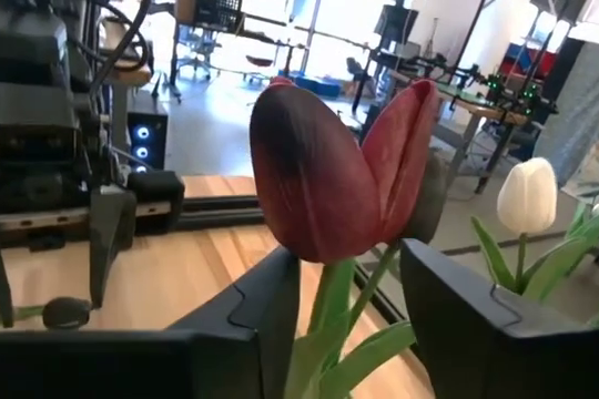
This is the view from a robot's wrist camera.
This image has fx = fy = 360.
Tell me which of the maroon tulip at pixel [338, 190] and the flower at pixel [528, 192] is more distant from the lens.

The flower.

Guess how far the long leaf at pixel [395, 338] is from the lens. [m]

Roughly 0.157 m.

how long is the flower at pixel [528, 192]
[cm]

Roughly 4.5 cm.

